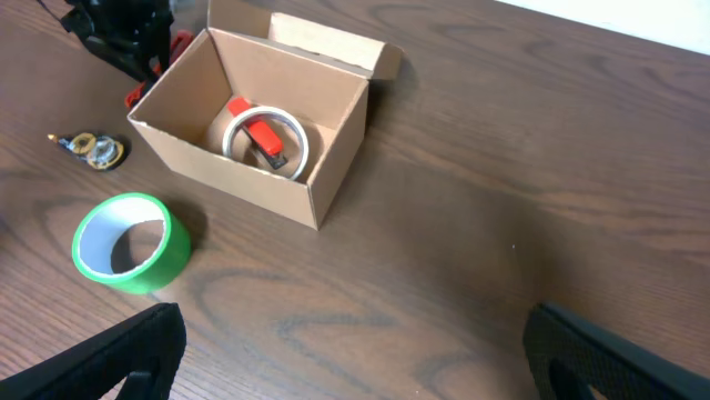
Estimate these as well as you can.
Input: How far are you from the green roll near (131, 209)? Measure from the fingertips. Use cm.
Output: Something like 35.5 cm.
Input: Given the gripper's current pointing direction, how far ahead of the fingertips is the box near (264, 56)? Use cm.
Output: 34.8 cm along the approach axis.
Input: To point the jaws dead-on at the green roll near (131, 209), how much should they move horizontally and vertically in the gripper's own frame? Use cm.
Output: You'd move 22.8 cm to the left and 9.2 cm down.
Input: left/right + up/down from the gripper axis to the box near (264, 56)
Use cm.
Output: To line the gripper up with the box near (264, 56) in its own frame, it should move 9.8 cm to the left and 5.0 cm up.
